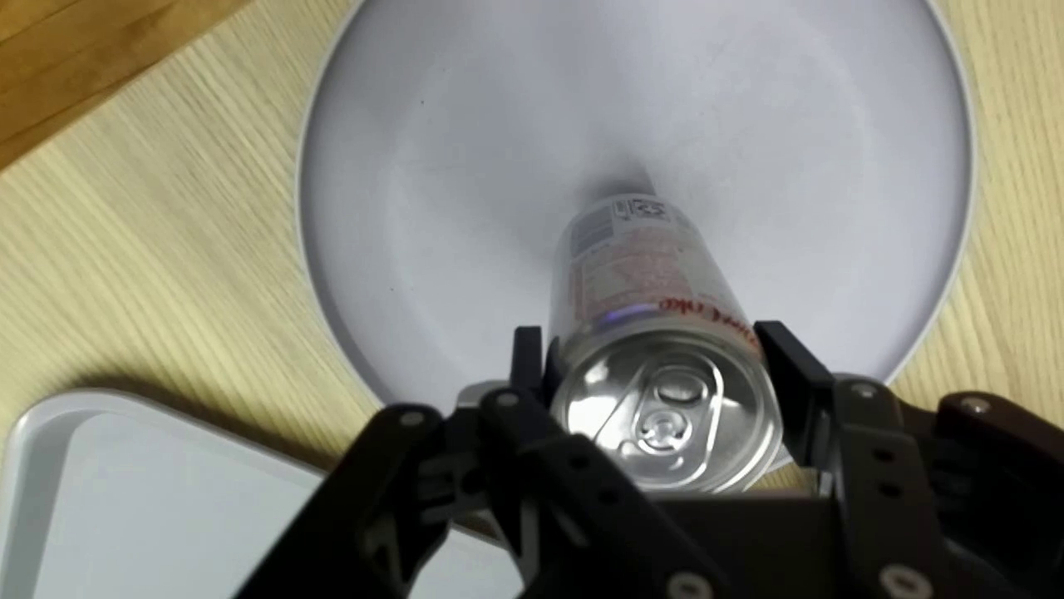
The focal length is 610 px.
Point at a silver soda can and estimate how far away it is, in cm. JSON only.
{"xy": [667, 396], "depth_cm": 13.7}
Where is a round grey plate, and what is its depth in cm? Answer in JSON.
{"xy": [774, 109], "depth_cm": 23.3}
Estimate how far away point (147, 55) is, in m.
0.968
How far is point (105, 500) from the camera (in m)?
0.323
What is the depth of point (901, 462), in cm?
9.7
